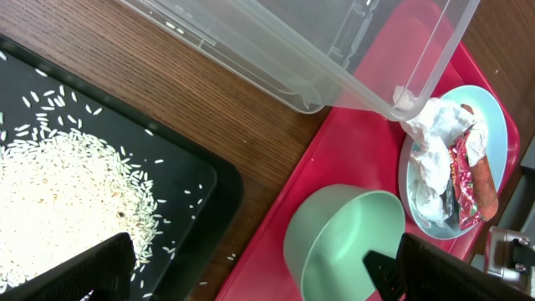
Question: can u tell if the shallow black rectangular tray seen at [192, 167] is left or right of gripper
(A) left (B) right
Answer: A

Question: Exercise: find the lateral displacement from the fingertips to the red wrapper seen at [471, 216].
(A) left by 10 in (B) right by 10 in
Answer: B

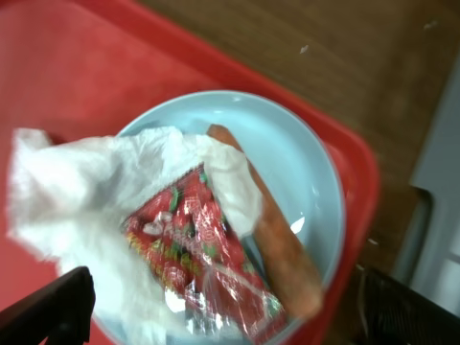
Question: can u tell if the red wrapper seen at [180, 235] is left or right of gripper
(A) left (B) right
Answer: A

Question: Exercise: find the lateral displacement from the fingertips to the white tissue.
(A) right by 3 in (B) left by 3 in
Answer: B

